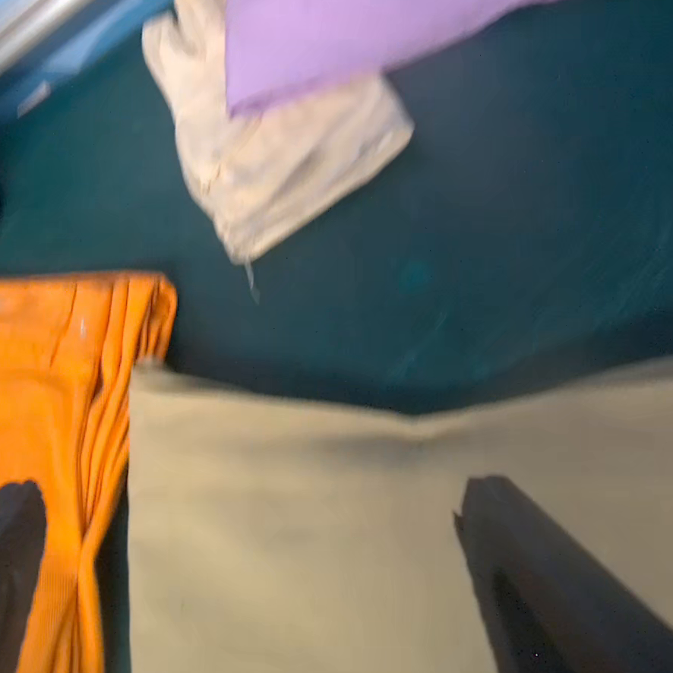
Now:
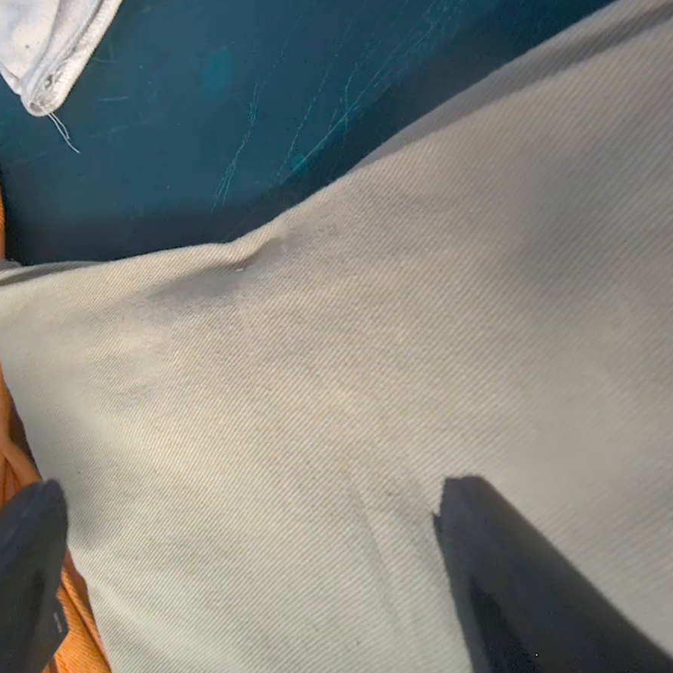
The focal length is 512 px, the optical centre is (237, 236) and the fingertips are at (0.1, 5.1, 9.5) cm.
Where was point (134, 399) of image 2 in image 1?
[285, 542]
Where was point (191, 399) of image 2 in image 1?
[356, 558]
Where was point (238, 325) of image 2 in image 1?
[417, 496]
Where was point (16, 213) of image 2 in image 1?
[182, 330]
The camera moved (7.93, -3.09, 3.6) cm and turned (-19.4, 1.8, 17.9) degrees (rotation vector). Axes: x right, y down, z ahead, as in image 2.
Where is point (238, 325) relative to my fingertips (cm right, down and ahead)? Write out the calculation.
In image 1: (417, 496)
Lens distortion: small
With the camera's turn undone = (417, 496) rotated by (19.4, -1.8, -17.9) degrees = (424, 248)
Parallax in x = 424 − 238 = 186 px
Pixels from centre = 424 − 237 = 187 px
Depth = (focal length × move right − pixels from centre × move ahead) / parallax = (512 × 7.93 − 187 × 3.6) / 186 = (4060.16 − 673.2) / 186 = 3386.96 / 186 = 18.2 cm
Right of the camera ≈ 0.0 cm
Down from the camera ≈ 3.0 cm
From the fingertips = (right, down, depth) − fingertips = (0.0, 3.0, 18.2) − (0.1, 5.1, 9.5) = (-0.1, -2.1, 8.7) cm
If I closed now, would that point be between the fingertips? no
